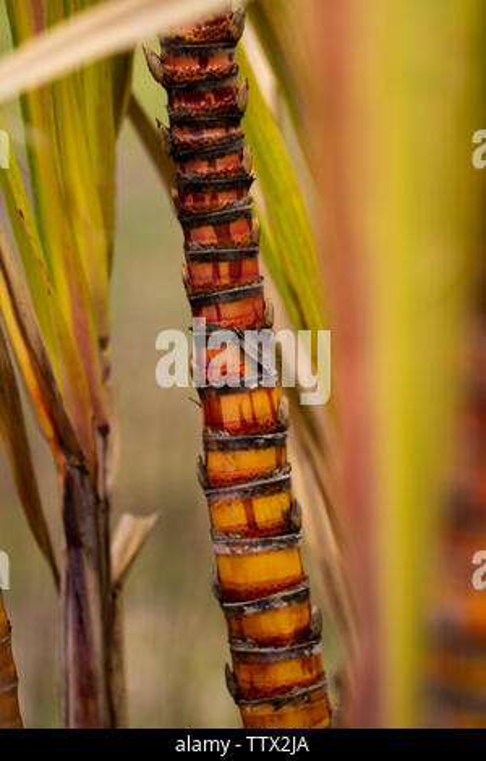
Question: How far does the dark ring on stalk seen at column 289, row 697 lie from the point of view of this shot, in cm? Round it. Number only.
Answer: 56

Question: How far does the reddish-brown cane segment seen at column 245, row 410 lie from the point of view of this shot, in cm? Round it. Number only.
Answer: 54

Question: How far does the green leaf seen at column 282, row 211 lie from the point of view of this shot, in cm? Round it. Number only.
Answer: 60

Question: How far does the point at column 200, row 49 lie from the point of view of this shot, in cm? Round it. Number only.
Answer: 53

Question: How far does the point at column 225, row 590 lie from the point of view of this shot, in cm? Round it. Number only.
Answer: 55

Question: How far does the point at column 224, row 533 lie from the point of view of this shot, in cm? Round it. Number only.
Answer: 54

